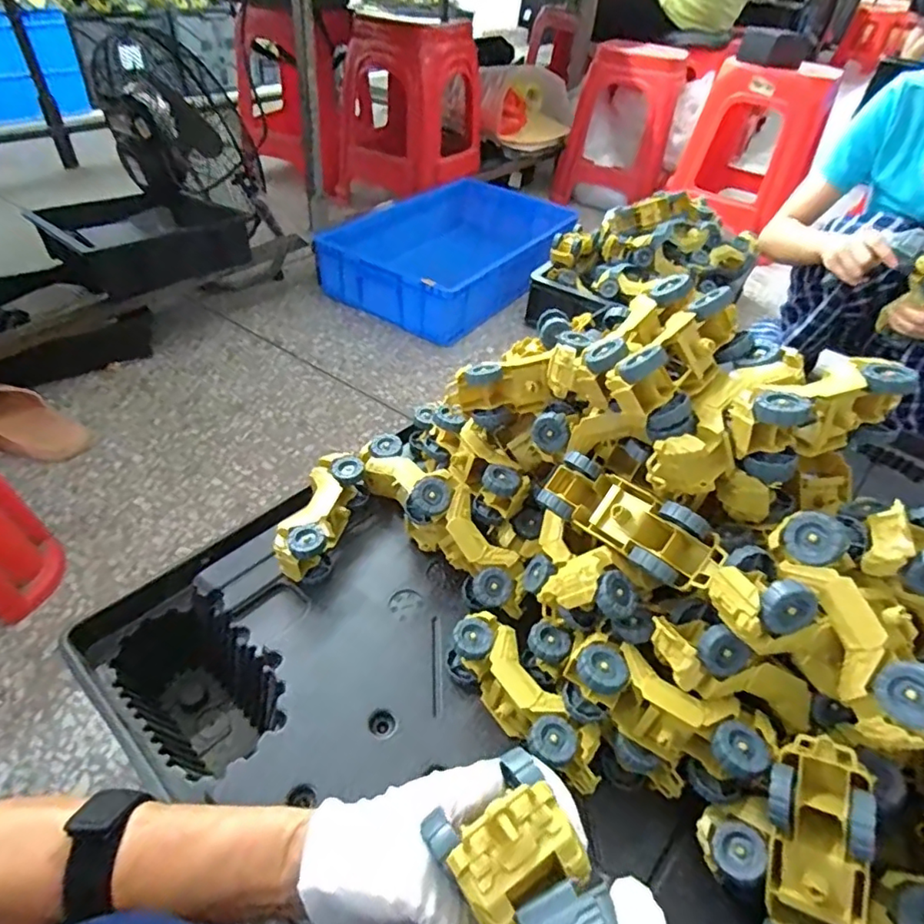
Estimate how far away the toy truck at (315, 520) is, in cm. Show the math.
Edges: (356, 455), (283, 574)
Actual size ≈ 16.6 cm
Apparent size = √((356 - 283)² + (574 - 455)²) = 140 px
Focal length ≈ 570 px
Depth = focal length × actual size / apparent size = 570 × 16.6 / 140 = 67.6 cm
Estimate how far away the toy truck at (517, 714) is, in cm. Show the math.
Edges: (457, 622), (597, 785)
Actual size ≈ 19.8 cm
Apparent size = √((597 - 457)² + (785 - 622)²) = 215 px
Depth = focal length × actual size / apparent size = 570 × 19.8 / 215 = 52.5 cm
